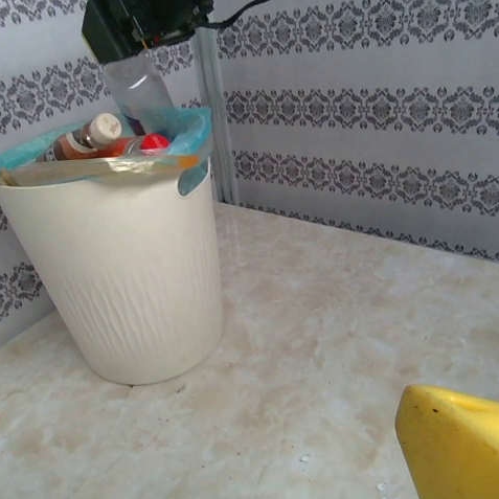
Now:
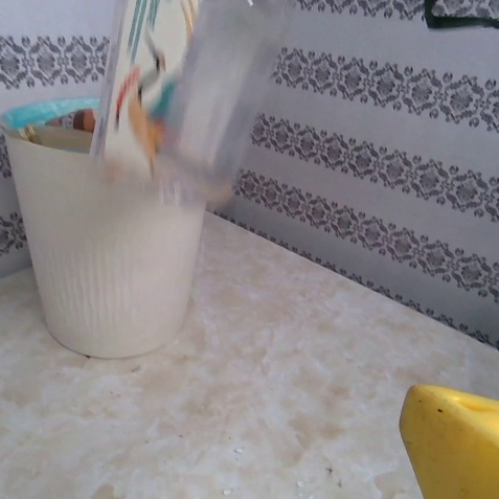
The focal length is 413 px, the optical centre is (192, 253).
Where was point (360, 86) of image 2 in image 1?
[357, 30]
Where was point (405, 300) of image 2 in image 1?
[467, 250]
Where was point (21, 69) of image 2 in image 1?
[3, 114]
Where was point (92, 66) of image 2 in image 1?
[74, 91]
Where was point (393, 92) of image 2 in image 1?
[396, 26]
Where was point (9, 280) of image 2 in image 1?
[46, 322]
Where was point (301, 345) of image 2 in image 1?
[355, 326]
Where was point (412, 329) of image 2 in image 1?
[481, 280]
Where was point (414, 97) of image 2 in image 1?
[422, 24]
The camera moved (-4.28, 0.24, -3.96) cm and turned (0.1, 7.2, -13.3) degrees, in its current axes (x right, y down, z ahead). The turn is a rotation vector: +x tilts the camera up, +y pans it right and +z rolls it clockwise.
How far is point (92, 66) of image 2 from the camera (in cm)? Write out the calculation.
Same point in image 1: (74, 91)
Lens distortion: small
Without the rotation = (74, 91) rotated by (-0.1, -7.2, 13.3) degrees = (59, 56)
Disparity in x = 59 − 92 = -33 px
Pixels from centre = 59 − 192 = -133 px
Depth = (focal length × move right − pixels from centre × move ahead) / disparity = (413 × (-4.28) − (-133) × (-3.96)) / (-33) = (-1767.64 − 526.68) / (-33) = -2294.32 / (-33) = 69.5 cm
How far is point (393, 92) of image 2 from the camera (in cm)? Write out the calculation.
Same point in image 1: (396, 26)
Lens distortion: small
Without the rotation = (396, 26) rotated by (-0.1, -7.2, 13.3) degrees = (378, 84)
Disparity in x = 378 − 393 = -15 px
Pixels from centre = 378 − 192 = 186 px
Depth = (focal length × move right − pixels from centre × move ahead) / disparity = (413 × (-4.28) − 186 × (-3.96)) / (-15) = (-1767.64 − (-736.56)) / (-15) = -1031.08 / (-15) = 68.7 cm
